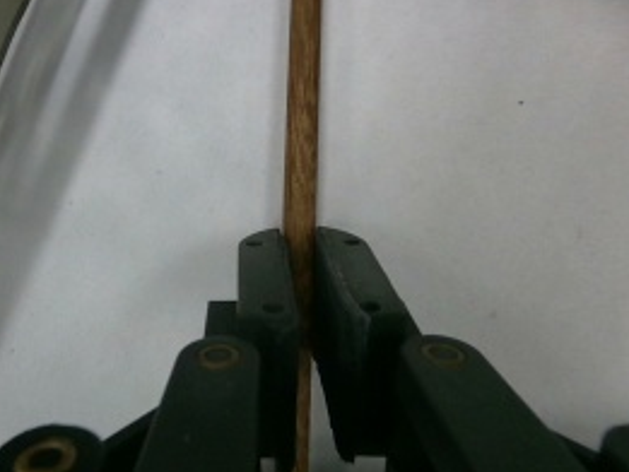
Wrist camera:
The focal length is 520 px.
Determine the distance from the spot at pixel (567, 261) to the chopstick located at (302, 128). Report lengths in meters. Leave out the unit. 0.062
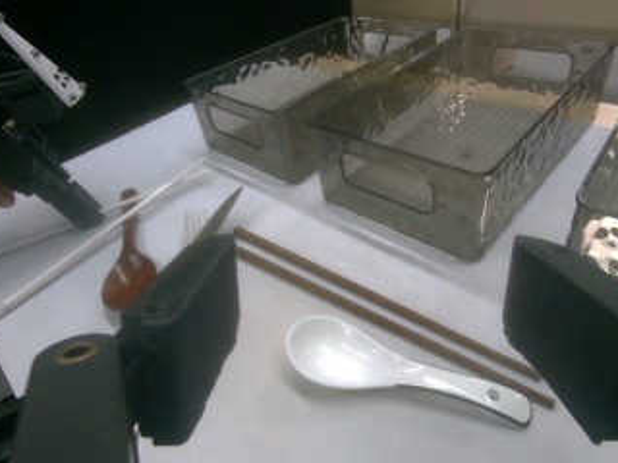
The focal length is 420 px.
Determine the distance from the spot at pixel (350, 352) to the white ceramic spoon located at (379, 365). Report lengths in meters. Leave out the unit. 0.020
